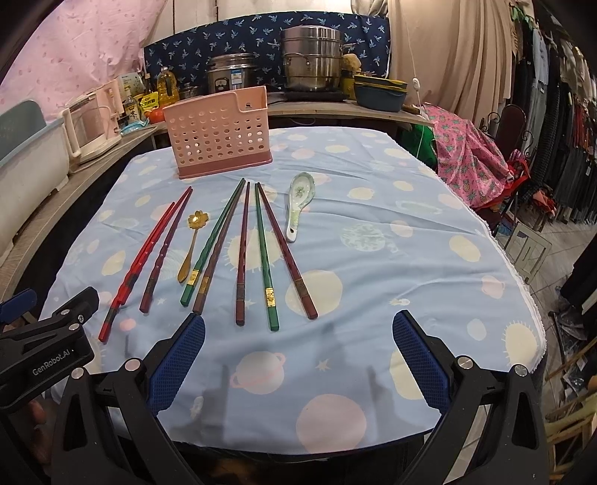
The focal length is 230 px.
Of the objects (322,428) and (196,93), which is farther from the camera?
(196,93)

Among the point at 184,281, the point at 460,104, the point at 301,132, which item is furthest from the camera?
the point at 460,104

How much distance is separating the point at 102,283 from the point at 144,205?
0.558ft

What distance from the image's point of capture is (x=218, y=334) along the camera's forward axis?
175mm

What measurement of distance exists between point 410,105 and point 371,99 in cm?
44.7

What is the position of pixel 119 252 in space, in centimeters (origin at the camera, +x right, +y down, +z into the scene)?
(-24.7, 0.3, 24.7)

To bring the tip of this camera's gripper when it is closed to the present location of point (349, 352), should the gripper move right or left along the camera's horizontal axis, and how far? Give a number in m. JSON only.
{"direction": "right", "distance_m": 0.037}

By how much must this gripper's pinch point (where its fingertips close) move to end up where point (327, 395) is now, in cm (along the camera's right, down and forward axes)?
(1.8, 6.6, 1.1)

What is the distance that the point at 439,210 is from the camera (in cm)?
29.5

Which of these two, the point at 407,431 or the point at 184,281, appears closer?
the point at 407,431

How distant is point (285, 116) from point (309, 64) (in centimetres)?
28.9

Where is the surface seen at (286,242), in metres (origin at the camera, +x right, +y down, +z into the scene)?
(-0.015, -0.009, 0.253)

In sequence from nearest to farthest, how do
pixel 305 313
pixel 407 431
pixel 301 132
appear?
pixel 407 431 → pixel 305 313 → pixel 301 132

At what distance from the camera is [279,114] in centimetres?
72.0

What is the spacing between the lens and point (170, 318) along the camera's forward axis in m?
0.18

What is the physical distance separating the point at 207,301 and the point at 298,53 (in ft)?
3.24

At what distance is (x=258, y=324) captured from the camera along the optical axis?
18.4 centimetres

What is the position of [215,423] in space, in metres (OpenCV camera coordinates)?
(-0.060, 0.122, 0.122)

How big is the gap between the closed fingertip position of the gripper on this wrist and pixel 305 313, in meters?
0.06

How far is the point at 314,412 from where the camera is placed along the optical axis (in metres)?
0.13

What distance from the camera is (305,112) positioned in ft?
2.32

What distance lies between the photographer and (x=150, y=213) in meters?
0.31

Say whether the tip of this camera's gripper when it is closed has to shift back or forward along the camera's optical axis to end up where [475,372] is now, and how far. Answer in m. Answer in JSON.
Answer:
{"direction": "back", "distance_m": 0.075}

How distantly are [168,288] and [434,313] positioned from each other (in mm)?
260

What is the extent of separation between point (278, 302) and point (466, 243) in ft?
0.81

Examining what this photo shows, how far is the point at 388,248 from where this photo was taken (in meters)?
0.24
